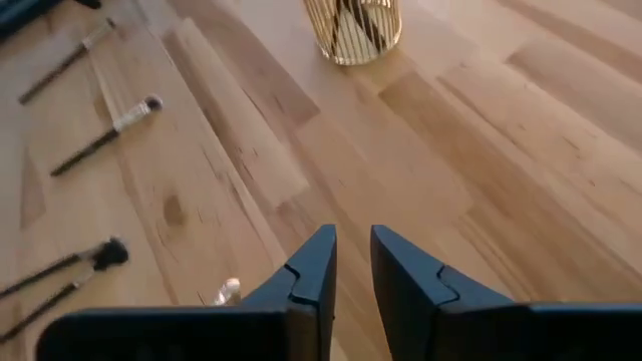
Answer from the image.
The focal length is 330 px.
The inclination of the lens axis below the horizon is 61°.
